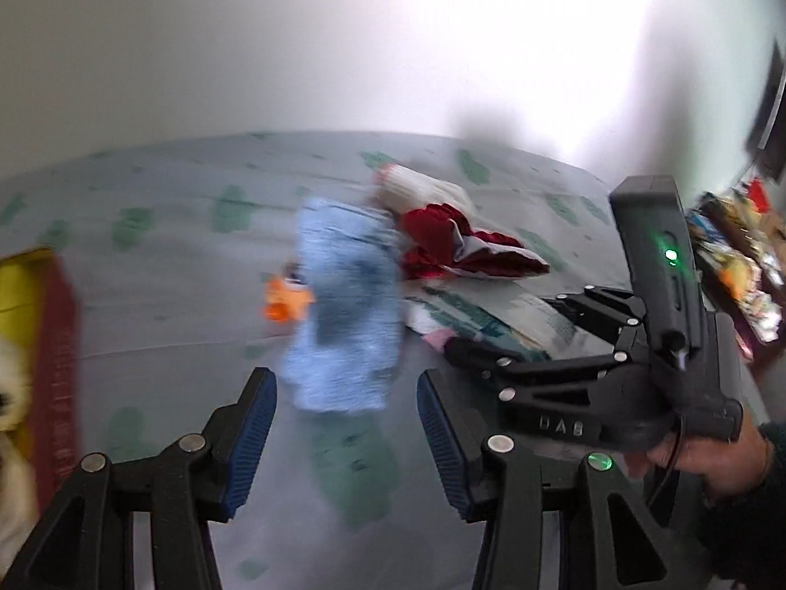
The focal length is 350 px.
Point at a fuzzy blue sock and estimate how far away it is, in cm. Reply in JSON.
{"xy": [340, 360], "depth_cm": 17.0}
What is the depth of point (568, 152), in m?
0.504
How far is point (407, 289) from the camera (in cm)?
23.3
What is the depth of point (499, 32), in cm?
34.5
